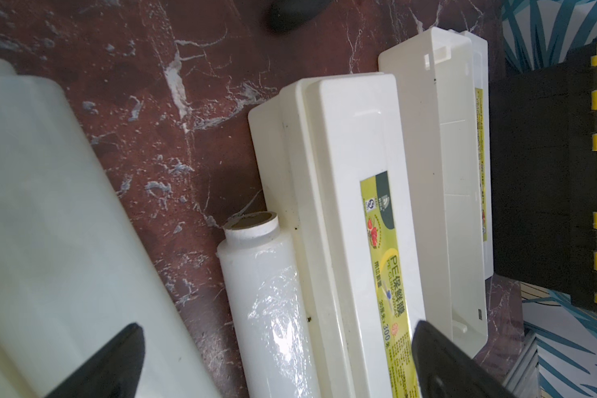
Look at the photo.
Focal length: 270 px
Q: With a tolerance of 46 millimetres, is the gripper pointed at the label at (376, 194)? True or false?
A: false
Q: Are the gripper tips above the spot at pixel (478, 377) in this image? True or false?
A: True.
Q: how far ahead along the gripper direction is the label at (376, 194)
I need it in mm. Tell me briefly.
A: Close to 95 millimetres.
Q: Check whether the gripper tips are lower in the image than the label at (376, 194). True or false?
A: True.
